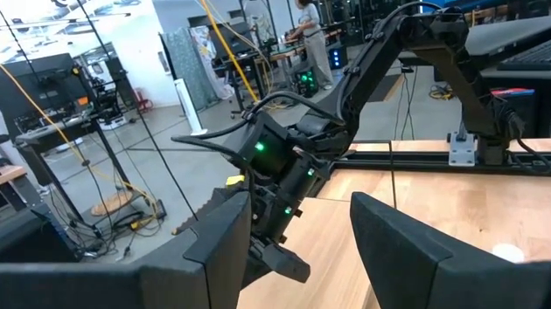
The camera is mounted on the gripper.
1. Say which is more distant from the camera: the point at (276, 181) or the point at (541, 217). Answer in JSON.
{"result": "point at (541, 217)"}
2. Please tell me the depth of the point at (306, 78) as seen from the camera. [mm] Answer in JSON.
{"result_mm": 4776}
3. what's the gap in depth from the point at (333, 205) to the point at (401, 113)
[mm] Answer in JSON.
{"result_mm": 2633}
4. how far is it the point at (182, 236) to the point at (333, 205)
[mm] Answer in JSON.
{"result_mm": 529}
